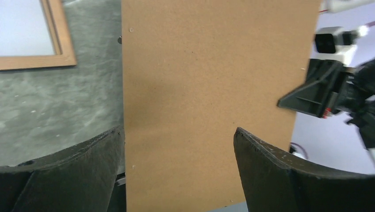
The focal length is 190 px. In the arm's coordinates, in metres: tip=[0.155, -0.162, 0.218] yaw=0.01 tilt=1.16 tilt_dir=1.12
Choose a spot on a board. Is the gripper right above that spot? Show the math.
Board: at (212, 66)
Spot straight below the gripper: (86, 125)
Offset right in the image ~ 0.105 m
Offset up in the image ~ 0.083 m
Image right, in the arm's axes = (cos(yaw), sin(yaw)) = (cos(0.01), sin(0.01)) = (1.000, 0.010)
Image up, in the arm's axes = (-sin(yaw), cos(yaw)) = (-0.010, 1.000)
Move = offset right * image right + offset up * image up = 0.105 * (1.000, 0.010) + 0.083 * (-0.010, 1.000) = (0.104, 0.084) m
Goal = tip + move = (0.155, -0.162) + (0.104, 0.084) = (0.259, -0.078) m
Distance to move = sqrt(0.104**2 + 0.084**2) = 0.134 m
Lined up (within 0.02 m)? 0.134 >= 0.02, so no
